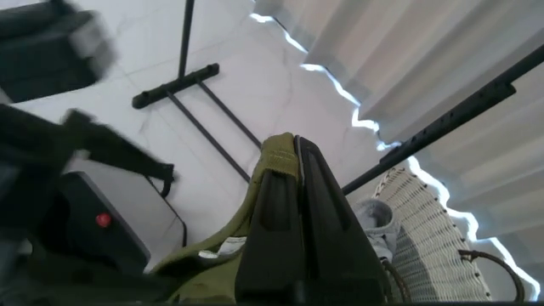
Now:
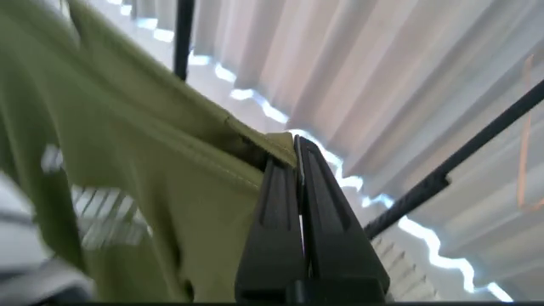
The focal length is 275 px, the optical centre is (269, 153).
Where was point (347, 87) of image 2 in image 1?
[379, 16]
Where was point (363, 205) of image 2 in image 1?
[378, 148]
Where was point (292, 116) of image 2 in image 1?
[313, 48]
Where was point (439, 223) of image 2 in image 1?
[454, 173]
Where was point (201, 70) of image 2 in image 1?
out of view
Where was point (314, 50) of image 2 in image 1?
out of view
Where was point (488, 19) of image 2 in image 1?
out of view
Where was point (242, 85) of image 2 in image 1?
[261, 9]
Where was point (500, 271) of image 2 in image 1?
[505, 226]
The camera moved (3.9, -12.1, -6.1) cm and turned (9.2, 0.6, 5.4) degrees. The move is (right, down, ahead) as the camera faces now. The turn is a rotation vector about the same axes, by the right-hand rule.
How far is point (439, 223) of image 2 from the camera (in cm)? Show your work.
Same point in image 1: (454, 173)
Lens distortion: small
Without the rotation = (454, 173) rotated by (-9.2, -0.6, -5.4) degrees = (457, 200)
Disparity in y = 200 - 223 = -23 px
Pixels from centre = 200 - 153 = 47 px
Depth = (focal length × move down - pixels from centre × move ahead) / disparity = (275 × (-12.1) - 47 × (-6.1)) / (-23) = (-3327.5 - (-286.7)) / (-23) = -3040.8 / (-23) = 132.2 cm
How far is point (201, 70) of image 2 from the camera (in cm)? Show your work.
Same point in image 1: out of view, so can't triangulate
Depth ≈ 172.3 cm
